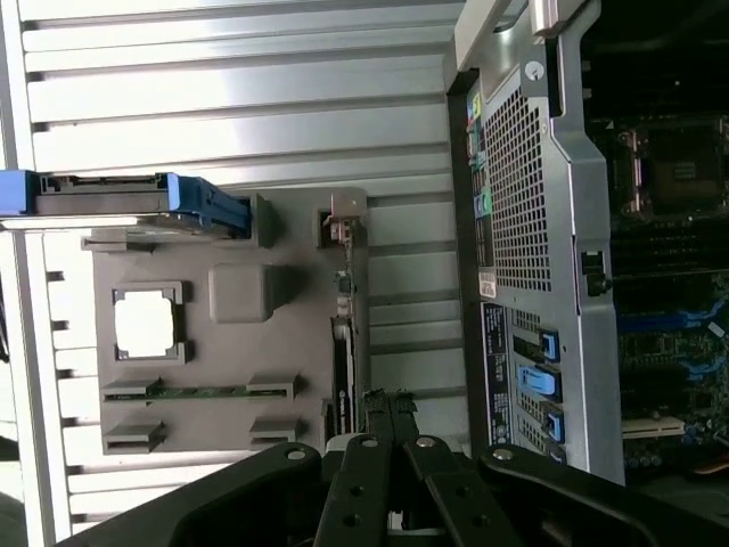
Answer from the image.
Which one's nearer, the spot at <64, 248> or the spot at <579, 212>? Tell me briefly.
=> Going with the spot at <579, 212>.
between the spot at <144, 337> and the spot at <558, 251> which is further from camera
Tell me briefly.
=> I'd go with the spot at <144, 337>.
how far is the spot at <144, 337> from the spot at <216, 161> in real life
Roughly is fine. Tell me briefly.
=> I'd say 15 centimetres.
